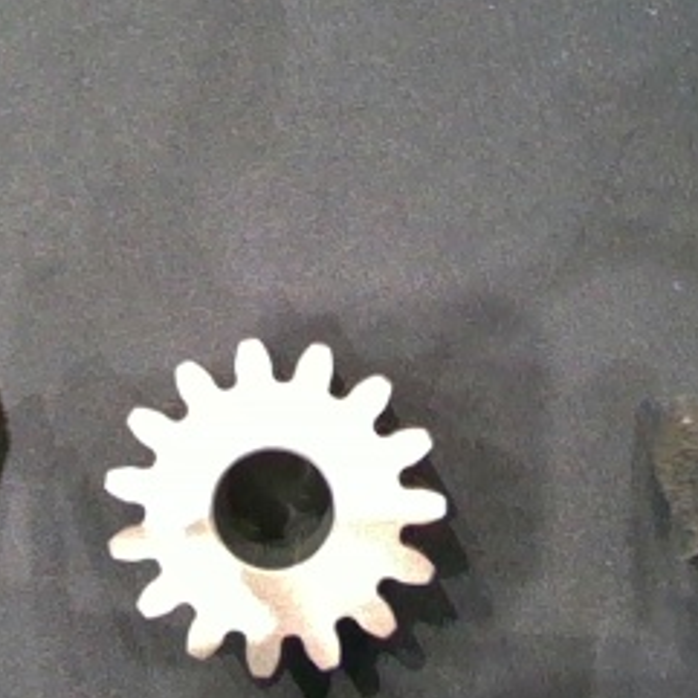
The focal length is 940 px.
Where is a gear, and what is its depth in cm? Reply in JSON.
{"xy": [270, 493], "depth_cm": 13.8}
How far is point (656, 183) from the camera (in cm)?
13.5
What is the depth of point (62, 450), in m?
0.141
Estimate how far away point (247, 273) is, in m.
0.138
